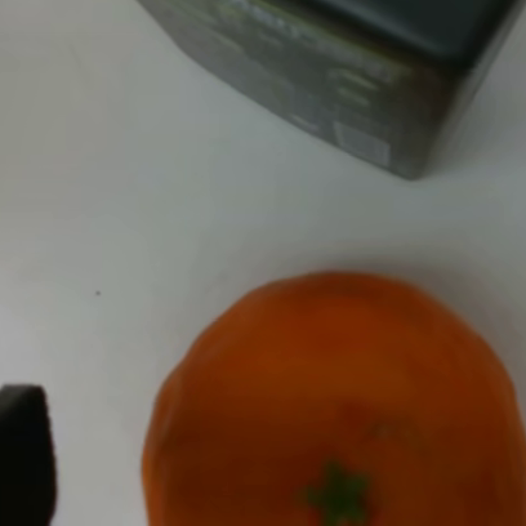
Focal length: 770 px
For the tool tip to get to the dark pump bottle near (357, 19), move it 0.0 inches right, 2.4 inches up and 0.5 inches back.
